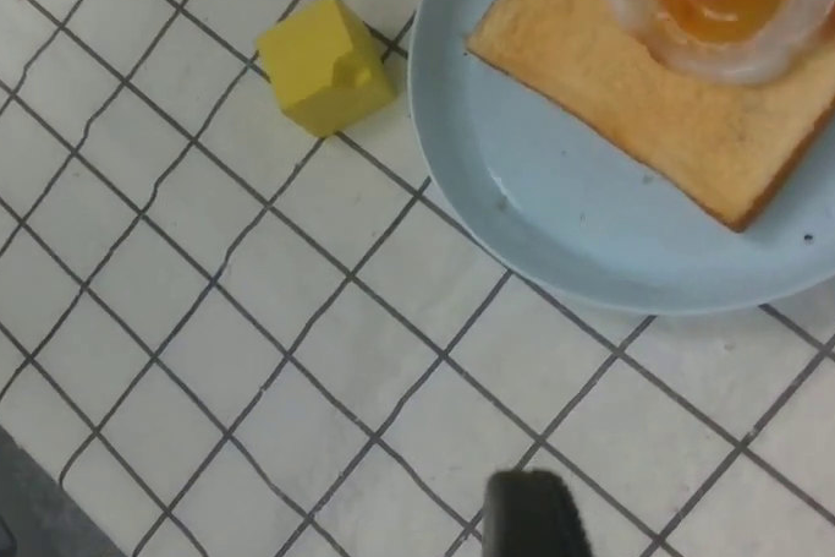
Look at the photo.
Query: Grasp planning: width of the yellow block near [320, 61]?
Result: 4.4 centimetres.
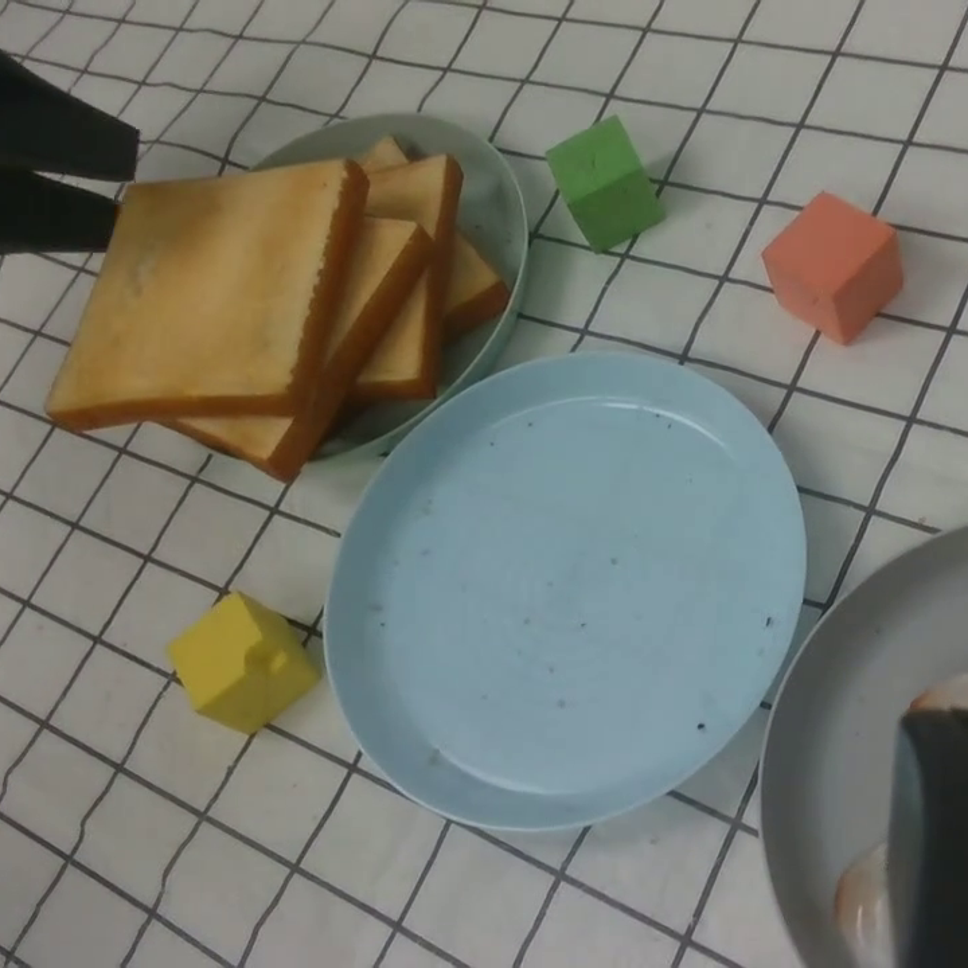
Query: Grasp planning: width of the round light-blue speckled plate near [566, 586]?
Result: 18.7 centimetres.
